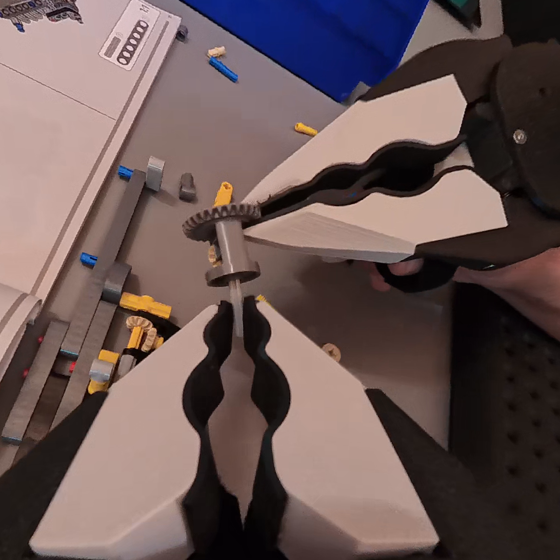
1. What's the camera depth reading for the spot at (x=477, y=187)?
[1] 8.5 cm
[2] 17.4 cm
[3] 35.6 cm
2
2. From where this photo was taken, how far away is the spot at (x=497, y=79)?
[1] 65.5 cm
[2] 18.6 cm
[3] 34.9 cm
2
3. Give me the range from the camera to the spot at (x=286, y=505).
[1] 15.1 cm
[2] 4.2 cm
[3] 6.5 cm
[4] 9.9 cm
3
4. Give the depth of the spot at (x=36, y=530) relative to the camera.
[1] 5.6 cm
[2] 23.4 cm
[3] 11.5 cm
1
